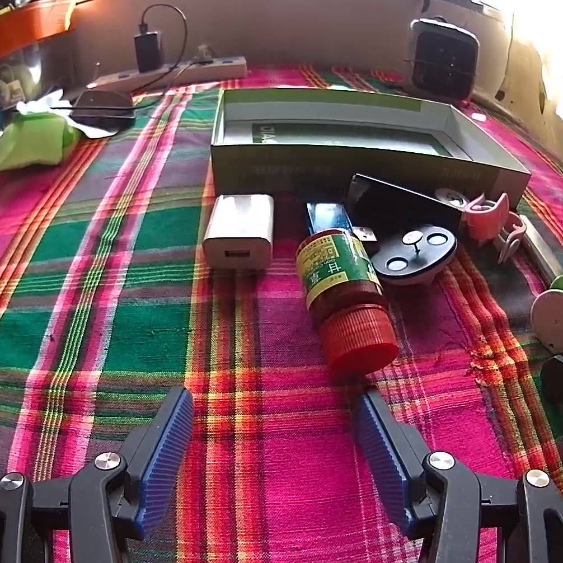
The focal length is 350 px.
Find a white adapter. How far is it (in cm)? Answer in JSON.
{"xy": [238, 240], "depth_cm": 15.8}
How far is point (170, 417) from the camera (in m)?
0.10
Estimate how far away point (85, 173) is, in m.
0.25
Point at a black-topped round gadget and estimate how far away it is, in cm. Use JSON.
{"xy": [412, 258], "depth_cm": 15.5}
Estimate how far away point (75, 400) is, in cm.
12.2
